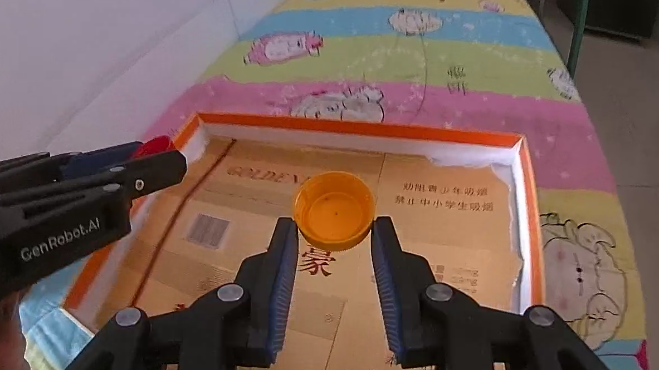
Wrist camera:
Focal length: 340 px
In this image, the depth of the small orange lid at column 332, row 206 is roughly 13.1 centimetres.
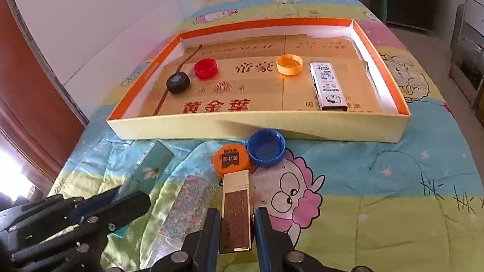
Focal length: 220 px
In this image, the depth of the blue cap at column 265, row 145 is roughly 18.2 centimetres.
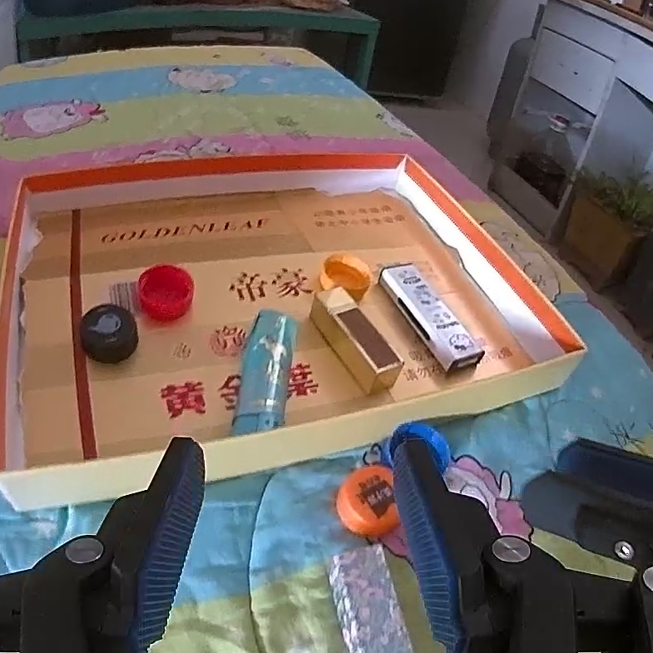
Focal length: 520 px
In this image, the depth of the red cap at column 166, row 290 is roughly 27.7 centimetres.
